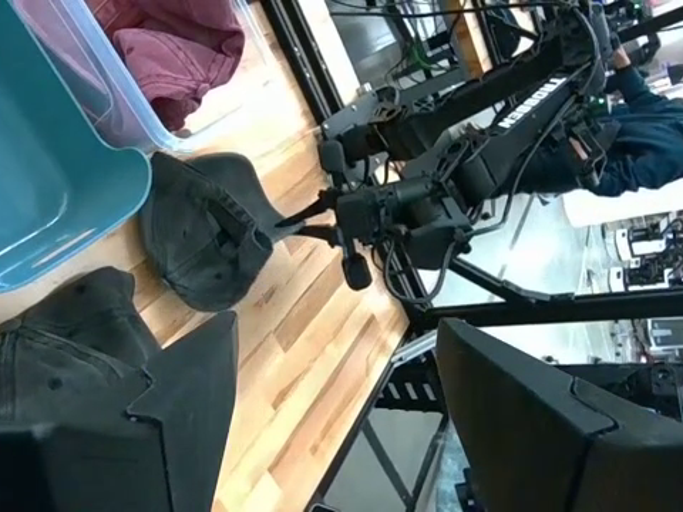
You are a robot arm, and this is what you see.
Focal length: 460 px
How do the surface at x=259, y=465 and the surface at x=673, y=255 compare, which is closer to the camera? surface at x=259, y=465
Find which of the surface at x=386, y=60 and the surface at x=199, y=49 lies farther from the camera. surface at x=386, y=60
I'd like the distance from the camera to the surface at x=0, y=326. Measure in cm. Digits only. 36.6
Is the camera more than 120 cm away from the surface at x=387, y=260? No.
